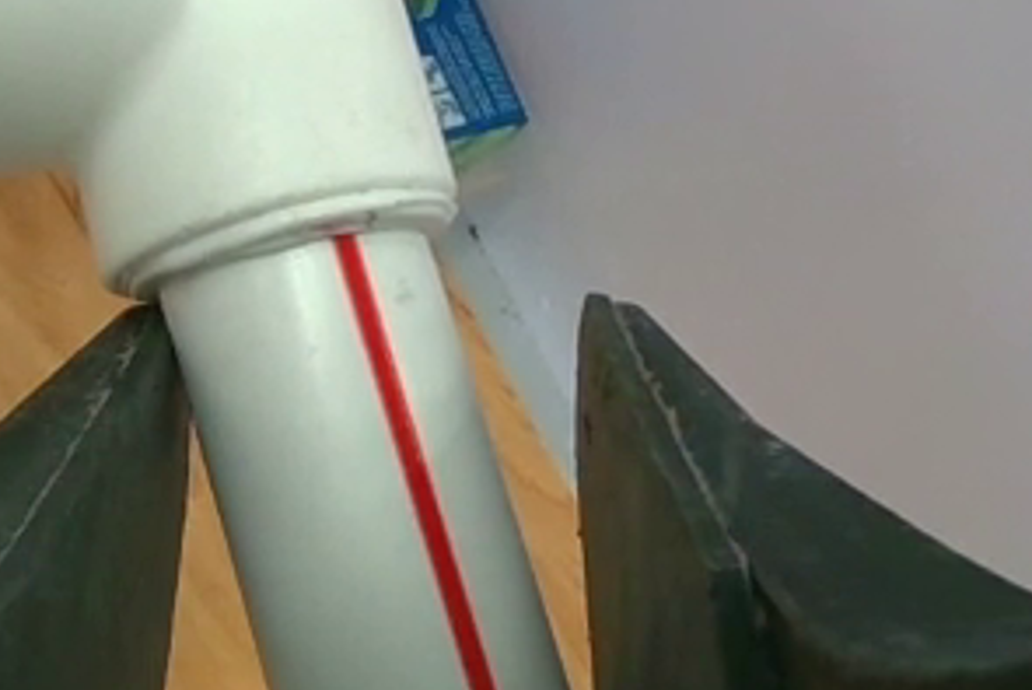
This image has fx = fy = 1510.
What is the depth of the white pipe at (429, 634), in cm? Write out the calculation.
Physical size ≈ 2.3 cm
Edge pixels: (271, 679), (540, 603)
Size in pixels = √((540 - 271)² + (679 - 603)²) = 280 px
Distance from the camera = focal length × physical size / size in pixels = 1510 × 2.3 / 280 = 12.4 cm
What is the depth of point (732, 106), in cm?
53.3
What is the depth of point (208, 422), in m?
0.13
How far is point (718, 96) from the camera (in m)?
0.54
